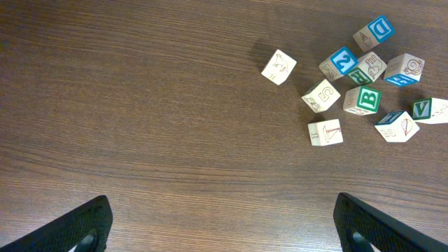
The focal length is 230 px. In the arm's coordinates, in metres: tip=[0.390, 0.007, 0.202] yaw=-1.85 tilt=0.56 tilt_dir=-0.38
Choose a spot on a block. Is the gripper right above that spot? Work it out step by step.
Block: at (397, 127)
Where the gripper would land: (213, 167)
Error right in the picture ≈ 0.241 m
Error up in the picture ≈ 0.056 m
Picture right, in the arm's axes = (cos(yaw), sin(yaw)) = (cos(-1.85), sin(-1.85)) = (-0.276, -0.961)
Picture up, in the arm's axes = (-sin(yaw), cos(yaw)) = (0.961, -0.276)
Move = error right · picture right + error up · picture up = 0.241 · (-0.276, -0.961) + 0.056 · (0.961, -0.276) = (-0.013, -0.247) m
New position = tip + move = (0.390, 0.007) + (-0.013, -0.247) = (0.377, -0.240) m
Length of the move = √((-0.013)² + (-0.247)²) = 0.247 m
Lined up (within 0.02 m)? 0.247 ≥ 0.02, so no
